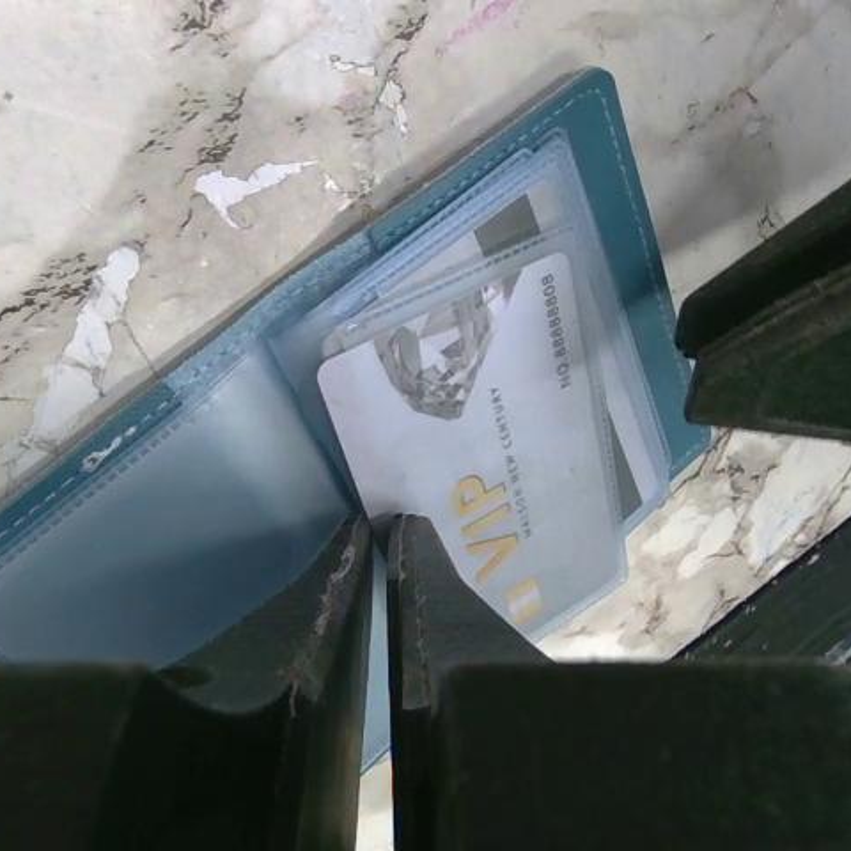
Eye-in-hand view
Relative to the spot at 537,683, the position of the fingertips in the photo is higher.
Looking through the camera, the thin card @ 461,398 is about 0.148m away.
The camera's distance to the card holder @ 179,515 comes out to 0.132m.
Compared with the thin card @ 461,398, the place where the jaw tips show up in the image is lower.
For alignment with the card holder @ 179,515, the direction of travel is left.
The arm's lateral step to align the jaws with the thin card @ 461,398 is 0.015m right.
